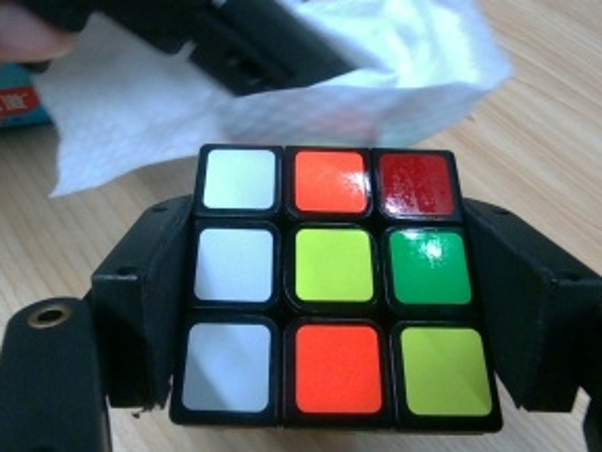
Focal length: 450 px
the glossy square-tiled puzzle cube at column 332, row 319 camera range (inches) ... 2.9
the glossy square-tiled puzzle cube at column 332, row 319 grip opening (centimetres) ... 4.9
